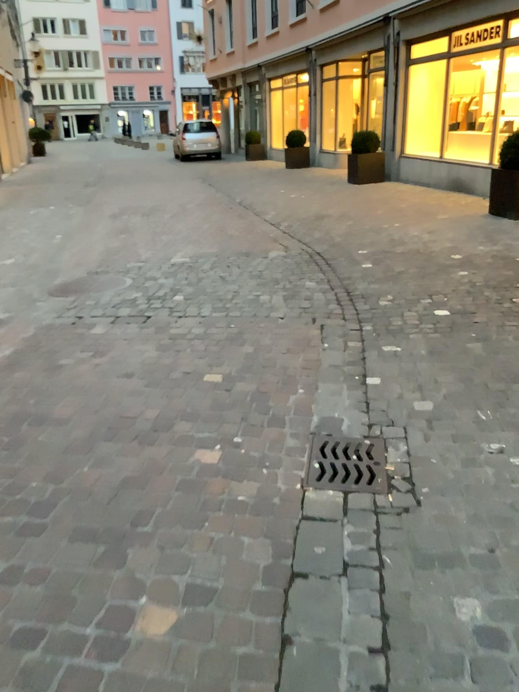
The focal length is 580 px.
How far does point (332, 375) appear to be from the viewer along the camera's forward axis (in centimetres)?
319

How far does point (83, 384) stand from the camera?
3092 millimetres

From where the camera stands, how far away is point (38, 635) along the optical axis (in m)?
1.55

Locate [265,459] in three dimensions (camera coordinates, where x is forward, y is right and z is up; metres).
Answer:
(2.39, 0.03, -0.50)

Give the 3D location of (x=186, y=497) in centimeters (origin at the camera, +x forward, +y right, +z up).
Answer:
(213, -27, -59)

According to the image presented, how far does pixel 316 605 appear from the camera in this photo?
5.43 feet

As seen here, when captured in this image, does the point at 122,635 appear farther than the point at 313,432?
No

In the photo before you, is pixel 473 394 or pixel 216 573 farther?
pixel 473 394

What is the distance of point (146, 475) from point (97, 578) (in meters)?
0.56

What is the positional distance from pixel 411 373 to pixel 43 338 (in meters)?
2.37

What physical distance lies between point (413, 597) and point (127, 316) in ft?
9.98

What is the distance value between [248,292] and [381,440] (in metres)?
2.44

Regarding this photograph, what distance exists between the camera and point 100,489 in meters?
2.18

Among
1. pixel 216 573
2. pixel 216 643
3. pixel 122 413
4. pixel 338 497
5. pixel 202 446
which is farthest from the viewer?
pixel 122 413

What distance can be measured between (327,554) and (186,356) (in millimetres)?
1795

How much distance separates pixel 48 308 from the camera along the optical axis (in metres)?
4.50

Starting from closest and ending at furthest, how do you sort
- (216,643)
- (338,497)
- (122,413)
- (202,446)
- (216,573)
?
(216,643)
(216,573)
(338,497)
(202,446)
(122,413)

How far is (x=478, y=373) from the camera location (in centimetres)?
311

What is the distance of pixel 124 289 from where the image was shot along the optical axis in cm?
487

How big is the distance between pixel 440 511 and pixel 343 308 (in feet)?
7.89

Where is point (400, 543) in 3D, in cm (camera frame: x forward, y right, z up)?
(189, 46, -67)

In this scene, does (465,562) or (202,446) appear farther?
(202,446)

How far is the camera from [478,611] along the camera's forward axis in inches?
63.1
